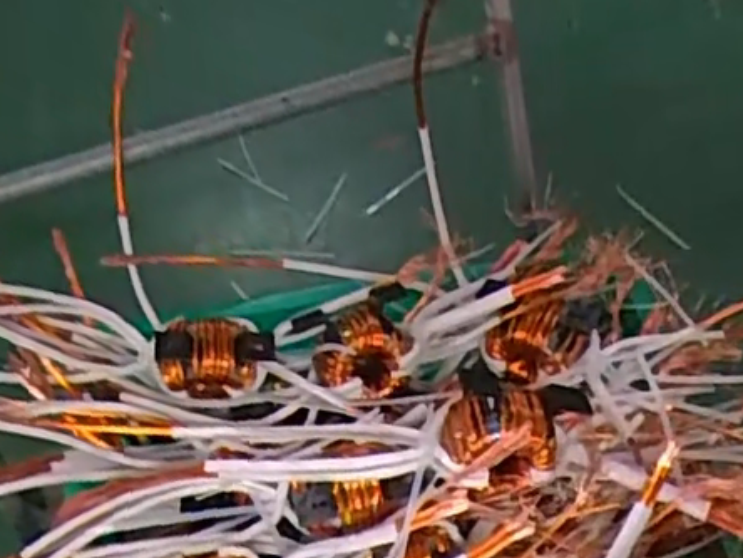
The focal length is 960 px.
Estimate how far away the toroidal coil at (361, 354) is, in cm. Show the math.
Edge pixels: (367, 300), (368, 396)
True span ≈ 8.4 cm
Apparent span = √((368 - 367)² + (396 - 300)²) = 96 px
Depth = focal length × true span / apparent span = 960 × 8.4 / 96 = 84.0 cm
